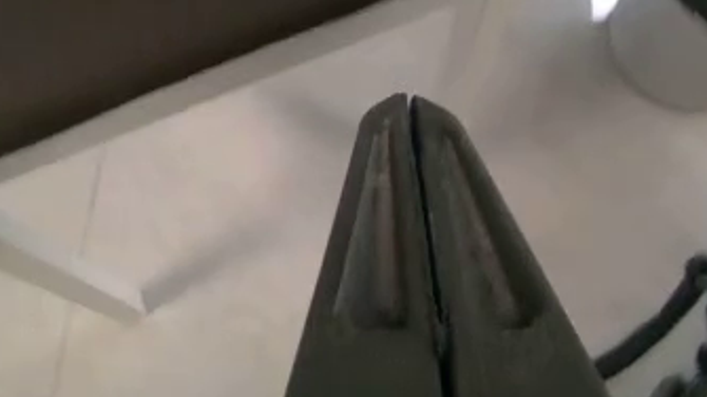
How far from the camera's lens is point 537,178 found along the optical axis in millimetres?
769

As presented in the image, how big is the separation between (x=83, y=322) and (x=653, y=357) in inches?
23.51

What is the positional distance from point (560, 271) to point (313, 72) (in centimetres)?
37.0

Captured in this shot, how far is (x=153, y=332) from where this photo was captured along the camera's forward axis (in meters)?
0.75

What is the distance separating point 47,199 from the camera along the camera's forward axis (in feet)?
2.56

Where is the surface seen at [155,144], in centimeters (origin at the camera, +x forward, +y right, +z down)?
(80.4, -23.2, -6.4)

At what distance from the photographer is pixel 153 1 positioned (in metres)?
0.30

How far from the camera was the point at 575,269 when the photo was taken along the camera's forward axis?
74.8 centimetres

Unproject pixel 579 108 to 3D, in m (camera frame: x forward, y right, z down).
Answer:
(0.788, 0.260, -0.104)

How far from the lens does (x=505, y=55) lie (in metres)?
0.80

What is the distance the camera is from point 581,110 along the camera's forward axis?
78.7cm

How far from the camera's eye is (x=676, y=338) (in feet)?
2.38

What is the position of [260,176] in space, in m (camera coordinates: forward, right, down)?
(0.797, -0.107, -0.027)

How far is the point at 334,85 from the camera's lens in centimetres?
83.0

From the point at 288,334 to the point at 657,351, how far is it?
38.4cm

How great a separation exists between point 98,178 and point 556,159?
20.51 inches

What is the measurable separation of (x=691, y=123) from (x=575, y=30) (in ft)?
0.56

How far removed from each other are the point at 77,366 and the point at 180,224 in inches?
7.09
